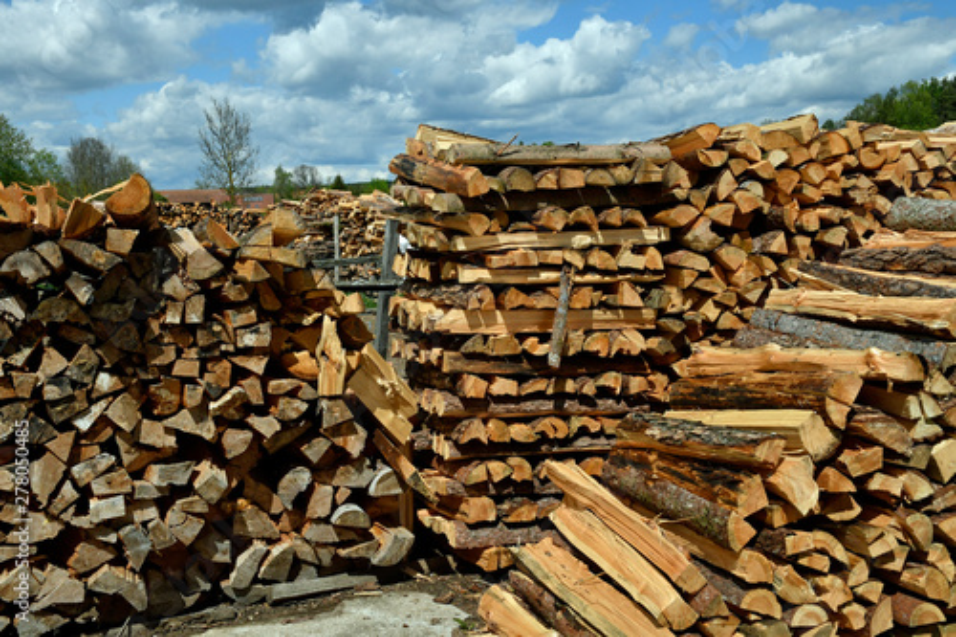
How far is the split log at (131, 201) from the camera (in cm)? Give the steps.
Opposite edges: (134, 173), (134, 228)
Physical span ≈ 30.3 cm
Span in the image = 228 - 173 = 55 px
Focal length ≈ 760 px
Distance from the camera = focal length * physical span / span in the image = 760 * 30.3 / 55 = 418.7 cm
